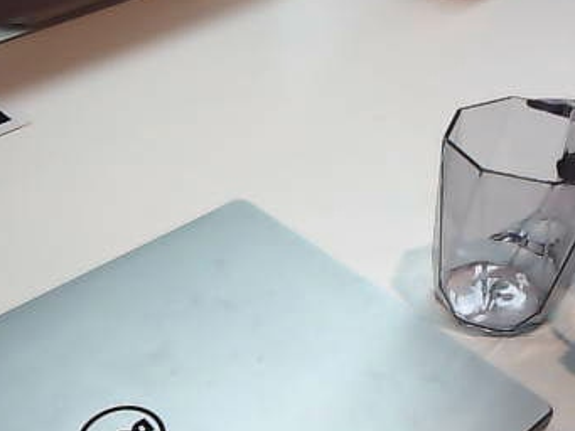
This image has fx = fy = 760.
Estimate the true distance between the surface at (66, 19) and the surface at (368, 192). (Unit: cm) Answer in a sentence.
distance from the surface at (66, 19) to the surface at (368, 192) is roughly 41.0 centimeters
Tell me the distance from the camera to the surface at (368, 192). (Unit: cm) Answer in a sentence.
The surface at (368, 192) is at a depth of 52.2 centimeters.
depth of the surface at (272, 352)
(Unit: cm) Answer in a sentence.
The range from the camera to the surface at (272, 352) is 37.4 centimeters.
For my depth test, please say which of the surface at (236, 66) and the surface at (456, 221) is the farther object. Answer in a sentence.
Looking at the surface at (236, 66) and the surface at (456, 221), the one further back is the surface at (236, 66).
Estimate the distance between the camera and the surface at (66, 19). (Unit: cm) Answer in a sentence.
The range from the camera to the surface at (66, 19) is 77.0 centimeters.
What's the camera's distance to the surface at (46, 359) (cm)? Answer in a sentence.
Along the camera's viewing axis, the surface at (46, 359) is 36.8 centimeters out.
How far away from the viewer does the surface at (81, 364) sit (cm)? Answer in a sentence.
The z-distance from the camera to the surface at (81, 364) is 36.6 centimeters.
